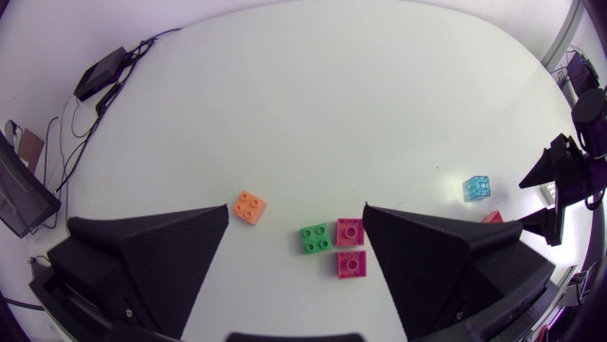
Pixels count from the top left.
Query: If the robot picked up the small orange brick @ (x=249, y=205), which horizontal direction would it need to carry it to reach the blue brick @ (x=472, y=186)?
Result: Right.
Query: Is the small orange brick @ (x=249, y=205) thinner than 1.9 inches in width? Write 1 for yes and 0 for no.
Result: 1
